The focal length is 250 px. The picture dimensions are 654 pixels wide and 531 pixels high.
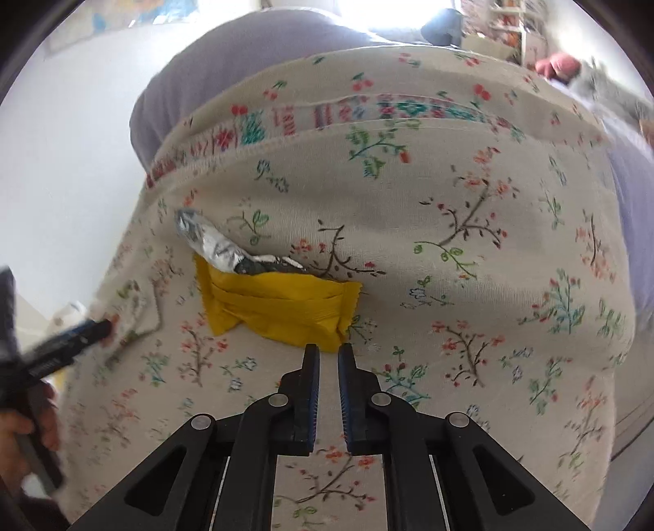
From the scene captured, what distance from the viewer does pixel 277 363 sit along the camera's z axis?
165 mm

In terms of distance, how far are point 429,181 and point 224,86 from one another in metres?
0.139

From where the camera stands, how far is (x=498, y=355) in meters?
0.142

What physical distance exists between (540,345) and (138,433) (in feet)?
1.002

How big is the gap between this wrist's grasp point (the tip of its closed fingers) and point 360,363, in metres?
0.039

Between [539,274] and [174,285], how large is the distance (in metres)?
0.292

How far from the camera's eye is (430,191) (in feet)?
0.384

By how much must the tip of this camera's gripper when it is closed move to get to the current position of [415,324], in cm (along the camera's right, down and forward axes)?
(5.5, -1.2, 2.5)

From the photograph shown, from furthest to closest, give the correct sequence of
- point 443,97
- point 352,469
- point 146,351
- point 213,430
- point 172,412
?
point 146,351 > point 172,412 > point 352,469 > point 443,97 > point 213,430

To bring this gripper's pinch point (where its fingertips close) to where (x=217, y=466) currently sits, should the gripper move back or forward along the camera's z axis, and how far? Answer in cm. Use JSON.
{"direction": "back", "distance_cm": 7.3}

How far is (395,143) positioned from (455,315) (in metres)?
0.098

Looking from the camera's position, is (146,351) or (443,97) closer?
(443,97)

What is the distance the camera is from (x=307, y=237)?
133 mm

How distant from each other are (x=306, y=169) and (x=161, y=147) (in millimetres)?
139

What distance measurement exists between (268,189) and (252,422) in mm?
114

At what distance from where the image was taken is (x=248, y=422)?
0.065 m

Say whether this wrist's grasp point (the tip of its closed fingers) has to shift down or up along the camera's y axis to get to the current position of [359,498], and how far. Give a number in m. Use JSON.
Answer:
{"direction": "down", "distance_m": 0.089}

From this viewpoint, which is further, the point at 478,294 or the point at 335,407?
the point at 335,407

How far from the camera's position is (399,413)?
2.72 inches

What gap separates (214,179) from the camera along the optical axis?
13.4 centimetres

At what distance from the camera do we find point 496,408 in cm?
12.6

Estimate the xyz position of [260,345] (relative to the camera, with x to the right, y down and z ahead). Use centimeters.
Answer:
(-5.0, 4.2, 17.4)

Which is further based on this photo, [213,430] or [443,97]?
[443,97]

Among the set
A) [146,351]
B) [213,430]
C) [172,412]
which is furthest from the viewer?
[146,351]

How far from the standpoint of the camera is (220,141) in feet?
0.419

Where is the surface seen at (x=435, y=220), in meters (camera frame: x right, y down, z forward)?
(0.058, -0.036, 0.124)

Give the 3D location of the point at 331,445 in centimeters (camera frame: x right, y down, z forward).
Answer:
(0.1, 9.6, 13.2)
